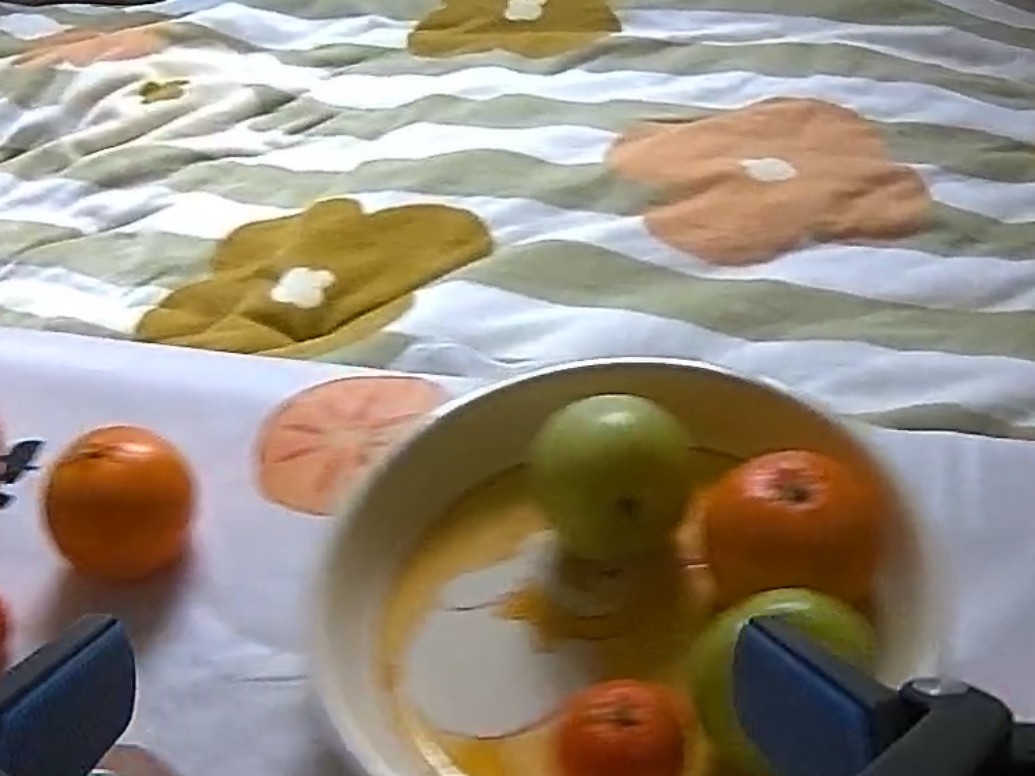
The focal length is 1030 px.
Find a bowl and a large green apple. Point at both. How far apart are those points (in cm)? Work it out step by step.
Bowl: pixel (477, 437), depth ≈ 37.3 cm
Large green apple: pixel (607, 462), depth ≈ 31.7 cm
Gap in the image plane ≈ 3.8 cm
Depth gap = 37.3 - 31.7 = 5.6 cm
Straight-line distance = sqrt(gap in the image plane^2 + depth gap^2) = sqrt(3.8^2 + 5.6^2) = 6.8 cm
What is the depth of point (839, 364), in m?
0.660
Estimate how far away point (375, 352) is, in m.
0.720
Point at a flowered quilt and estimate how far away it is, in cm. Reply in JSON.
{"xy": [906, 200], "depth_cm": 78.8}
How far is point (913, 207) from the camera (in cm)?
78.2
